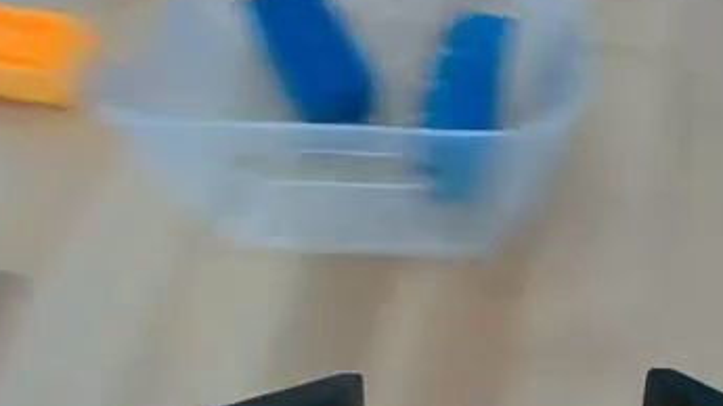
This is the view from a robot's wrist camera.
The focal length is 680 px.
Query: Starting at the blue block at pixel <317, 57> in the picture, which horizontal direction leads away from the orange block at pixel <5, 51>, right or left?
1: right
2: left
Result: 1
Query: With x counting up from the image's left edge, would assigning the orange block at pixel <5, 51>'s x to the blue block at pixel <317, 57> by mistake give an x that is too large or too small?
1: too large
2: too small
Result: 2
